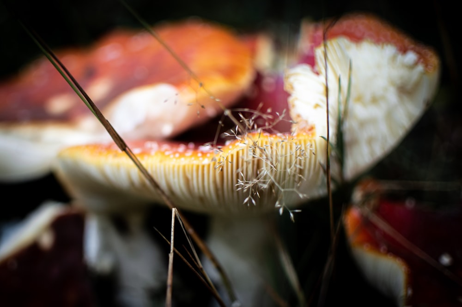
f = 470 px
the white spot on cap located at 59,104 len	1.5 cm
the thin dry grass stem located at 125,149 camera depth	14.7 cm
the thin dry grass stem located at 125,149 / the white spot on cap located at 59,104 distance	10.5 cm
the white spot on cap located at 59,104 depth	23.5 cm
